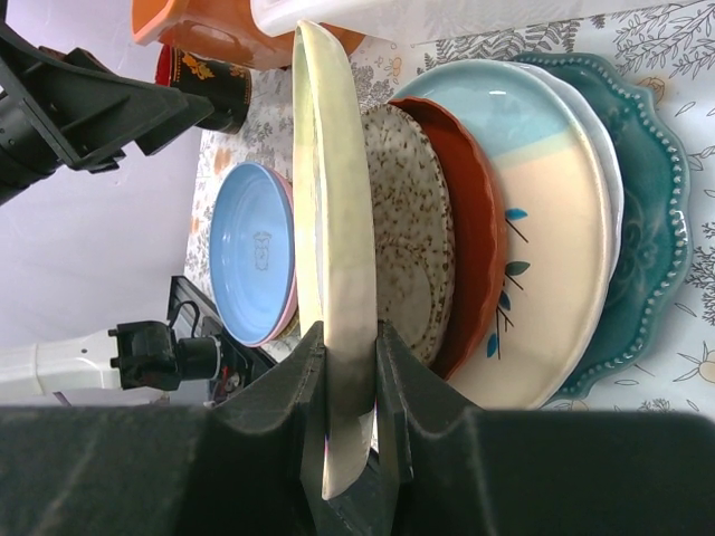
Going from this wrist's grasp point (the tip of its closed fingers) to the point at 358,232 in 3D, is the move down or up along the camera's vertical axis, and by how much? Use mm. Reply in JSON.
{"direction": "up", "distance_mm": 29}

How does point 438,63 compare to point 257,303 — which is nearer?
point 438,63

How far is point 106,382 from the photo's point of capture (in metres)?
0.54

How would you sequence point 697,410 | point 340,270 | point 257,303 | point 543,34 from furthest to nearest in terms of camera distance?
point 257,303 → point 543,34 → point 697,410 → point 340,270

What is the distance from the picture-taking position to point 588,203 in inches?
7.07

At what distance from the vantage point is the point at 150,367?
1.841 ft

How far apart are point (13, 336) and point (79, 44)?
0.51 meters

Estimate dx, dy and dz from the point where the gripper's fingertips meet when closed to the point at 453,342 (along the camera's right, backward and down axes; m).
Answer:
(0.046, -0.058, 0.014)

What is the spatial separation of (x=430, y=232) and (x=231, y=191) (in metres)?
0.36

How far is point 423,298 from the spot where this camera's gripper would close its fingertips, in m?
0.08

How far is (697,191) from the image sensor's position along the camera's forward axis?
7.84 inches

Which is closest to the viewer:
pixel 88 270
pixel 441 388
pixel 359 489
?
pixel 441 388

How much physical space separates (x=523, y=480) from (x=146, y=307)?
3.142 ft

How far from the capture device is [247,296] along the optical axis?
51.8 cm

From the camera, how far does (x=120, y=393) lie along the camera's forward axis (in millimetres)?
867

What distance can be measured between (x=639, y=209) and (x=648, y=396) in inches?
3.57

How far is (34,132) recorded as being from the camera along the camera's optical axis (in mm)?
312

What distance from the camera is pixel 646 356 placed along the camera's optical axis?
0.21m

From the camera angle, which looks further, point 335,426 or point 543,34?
point 543,34

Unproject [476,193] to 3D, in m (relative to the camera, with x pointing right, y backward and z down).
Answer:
(0.054, -0.201, -0.036)

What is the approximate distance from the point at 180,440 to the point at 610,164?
0.20m

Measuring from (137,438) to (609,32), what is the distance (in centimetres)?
28.9

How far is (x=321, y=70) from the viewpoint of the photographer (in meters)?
0.12

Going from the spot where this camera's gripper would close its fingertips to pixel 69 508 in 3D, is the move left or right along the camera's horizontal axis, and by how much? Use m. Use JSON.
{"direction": "left", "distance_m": 0.018}

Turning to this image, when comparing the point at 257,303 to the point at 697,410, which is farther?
the point at 257,303

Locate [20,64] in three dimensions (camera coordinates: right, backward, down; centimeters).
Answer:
(-21.1, -27.2, -13.1)

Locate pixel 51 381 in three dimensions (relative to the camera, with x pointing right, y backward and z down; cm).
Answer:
(-36.6, -51.9, 13.0)
